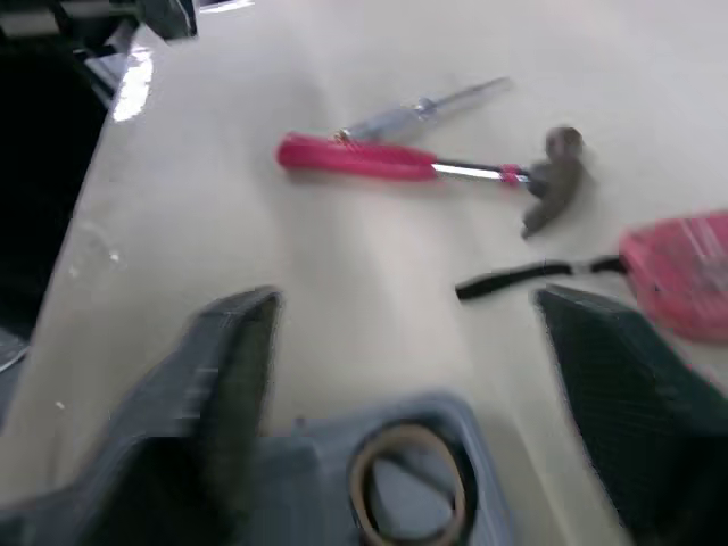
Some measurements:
If the gripper fingers can only open to 3 cm, is the pink grip too wide to fit between them?
[A] Yes
[B] No
=> B
What camera-frame translation would place the thin screwdriver at pixel column 398, row 120 exactly where the pink grip at pixel column 299, row 150 is (left/right, up/down, forward/back)?
[A] right: 6.2 cm, up: 3.0 cm, back: 3.2 cm
[B] left: 6.2 cm, down: 3.0 cm, back: 3.2 cm
[C] left: 6.2 cm, up: 3.0 cm, back: 3.2 cm
[D] right: 6.2 cm, down: 3.0 cm, back: 3.2 cm
=> B
